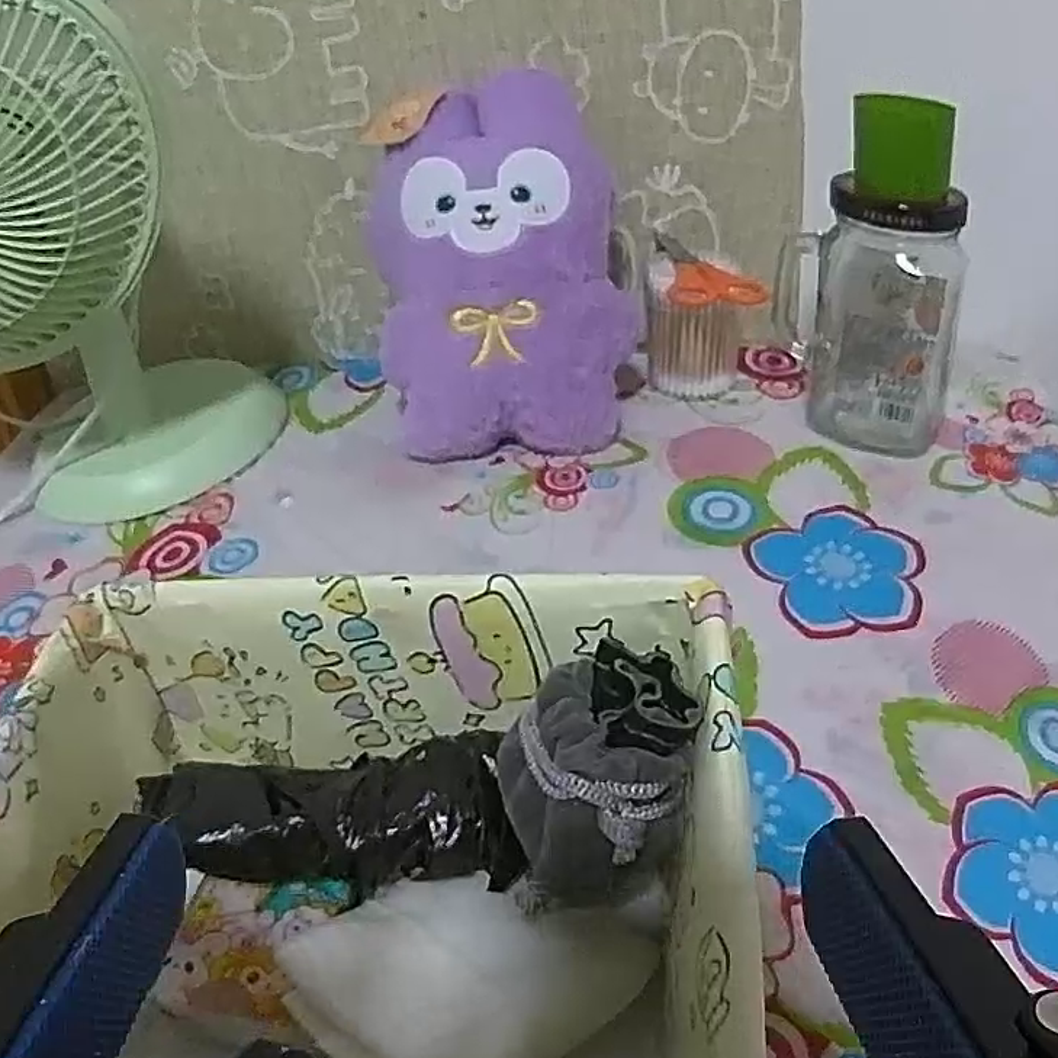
How much jaw opening does the purple plush toy require? Roughly 118 millimeters.
I'm trying to tell which is farther from the camera, the grey drawstring pouch or the green lid. The green lid.
What's the camera depth reading for the pale yellow cartoon-print fabric box? Roughly 266 millimeters.
